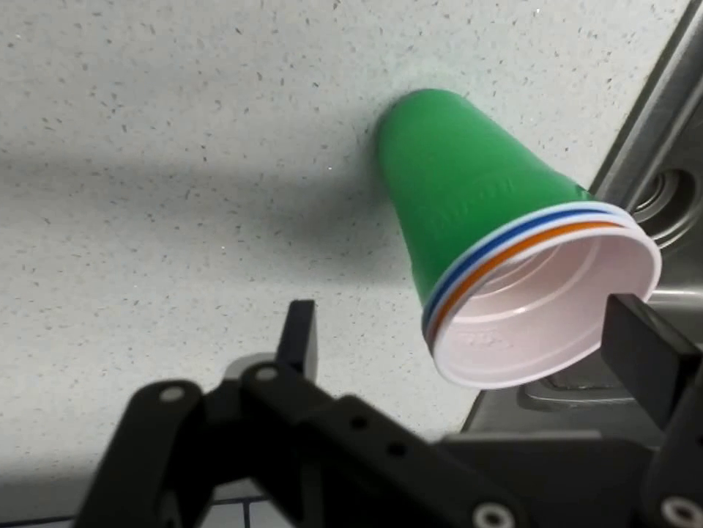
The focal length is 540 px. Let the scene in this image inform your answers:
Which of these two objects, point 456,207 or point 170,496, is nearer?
point 170,496

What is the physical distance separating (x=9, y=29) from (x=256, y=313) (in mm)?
204

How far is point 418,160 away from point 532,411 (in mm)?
359

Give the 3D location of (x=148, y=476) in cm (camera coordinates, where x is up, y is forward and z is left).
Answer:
(-3.4, 8.7, 3.3)

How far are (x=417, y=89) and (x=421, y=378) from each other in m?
0.24

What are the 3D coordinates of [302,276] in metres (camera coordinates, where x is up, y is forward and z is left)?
(-0.008, 0.346, 0.031)

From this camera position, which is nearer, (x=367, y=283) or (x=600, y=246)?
(x=600, y=246)

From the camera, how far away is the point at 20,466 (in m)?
0.42

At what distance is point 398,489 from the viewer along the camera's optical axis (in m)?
0.08

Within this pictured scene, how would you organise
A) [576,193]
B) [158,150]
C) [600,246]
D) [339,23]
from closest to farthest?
[576,193]
[600,246]
[339,23]
[158,150]

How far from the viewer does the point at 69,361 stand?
1.171 ft

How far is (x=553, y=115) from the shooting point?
30.1cm

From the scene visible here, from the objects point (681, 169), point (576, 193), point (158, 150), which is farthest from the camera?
point (681, 169)

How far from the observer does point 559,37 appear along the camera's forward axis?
0.27 metres

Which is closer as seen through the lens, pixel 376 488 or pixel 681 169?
pixel 376 488

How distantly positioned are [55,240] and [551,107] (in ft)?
0.93

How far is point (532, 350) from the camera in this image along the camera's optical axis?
0.750 ft

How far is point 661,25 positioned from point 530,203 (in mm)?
182

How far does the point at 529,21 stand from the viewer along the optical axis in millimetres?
265

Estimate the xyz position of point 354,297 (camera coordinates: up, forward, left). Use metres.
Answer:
(-0.023, 0.366, -0.002)

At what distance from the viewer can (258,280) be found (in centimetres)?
34.2

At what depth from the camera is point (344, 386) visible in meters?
0.43

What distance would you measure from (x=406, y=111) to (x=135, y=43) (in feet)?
0.42
